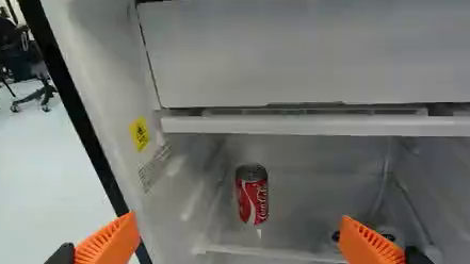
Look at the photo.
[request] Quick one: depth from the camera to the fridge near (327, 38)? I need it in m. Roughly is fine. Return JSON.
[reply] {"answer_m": 0.23}
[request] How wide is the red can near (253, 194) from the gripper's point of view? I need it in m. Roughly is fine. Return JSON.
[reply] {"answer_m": 0.06}
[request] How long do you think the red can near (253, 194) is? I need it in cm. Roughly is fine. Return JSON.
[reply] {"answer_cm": 11}
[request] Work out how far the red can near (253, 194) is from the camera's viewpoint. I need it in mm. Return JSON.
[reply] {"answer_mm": 446}
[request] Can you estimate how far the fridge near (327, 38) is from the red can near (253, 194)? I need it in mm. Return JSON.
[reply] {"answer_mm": 278}
